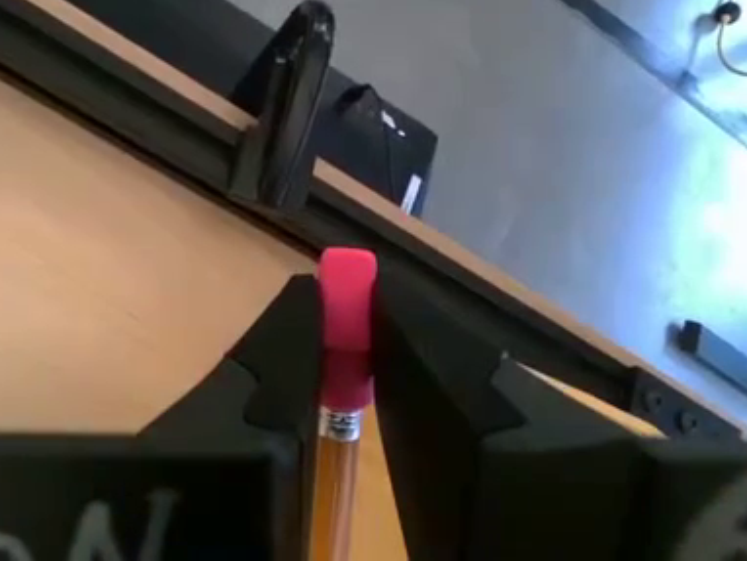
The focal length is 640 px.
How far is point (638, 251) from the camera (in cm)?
151.0
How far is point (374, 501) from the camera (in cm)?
18.7
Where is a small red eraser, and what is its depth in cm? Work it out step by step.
Location: (349, 264)
Edge pixels: (347, 249), (347, 409)
Size in pixels = 409 − 249 = 160 px
Real size ≈ 2.5 cm
Distance from the camera = focal length × real size / size in pixels = 640 × 2.5 / 160 = 10.0 cm
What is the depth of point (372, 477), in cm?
18.9
